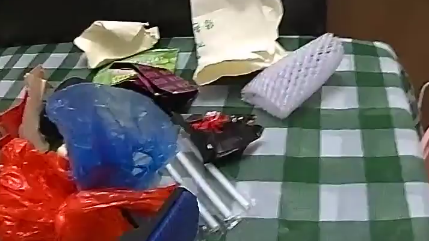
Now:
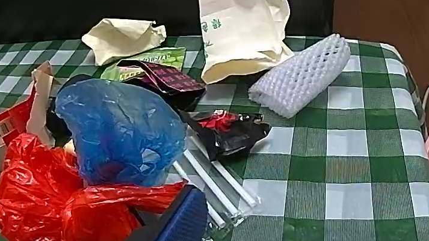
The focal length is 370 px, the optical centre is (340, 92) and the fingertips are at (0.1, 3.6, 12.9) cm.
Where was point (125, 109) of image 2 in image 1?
[115, 112]
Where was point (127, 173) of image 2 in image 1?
[120, 177]
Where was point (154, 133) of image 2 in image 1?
[145, 136]
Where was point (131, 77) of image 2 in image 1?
[123, 79]
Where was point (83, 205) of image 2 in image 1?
[76, 210]
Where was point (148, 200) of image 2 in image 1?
[140, 204]
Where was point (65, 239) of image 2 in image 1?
out of view
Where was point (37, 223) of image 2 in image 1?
[30, 228]
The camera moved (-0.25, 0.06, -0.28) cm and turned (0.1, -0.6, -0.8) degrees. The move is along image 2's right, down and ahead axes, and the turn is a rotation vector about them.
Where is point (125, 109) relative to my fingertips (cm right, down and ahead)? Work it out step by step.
Same point in image 1: (115, 112)
Lens distortion: too large to triangulate
Depth by eye: about 18.1 cm
Right of the camera: about -12.0 cm
Down from the camera: about 0.9 cm
Offset = (right, down, depth) - fingertips = (-12.0, 0.9, 18.1) - (0.1, 3.6, 12.9) = (-12.1, -2.7, 5.2) cm
Would closing now pinch that exact spot? no
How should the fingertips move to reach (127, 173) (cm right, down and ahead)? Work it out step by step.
Same point in image 1: (120, 177)
Lens distortion: too large to triangulate
Depth by eye: about 19.1 cm
Right of the camera: about -12.7 cm
Down from the camera: about 4.9 cm
Offset = (right, down, depth) - fingertips = (-12.7, 4.9, 19.1) - (0.1, 3.6, 12.9) = (-12.8, 1.3, 6.2) cm
Would closing now pinch that exact spot? no
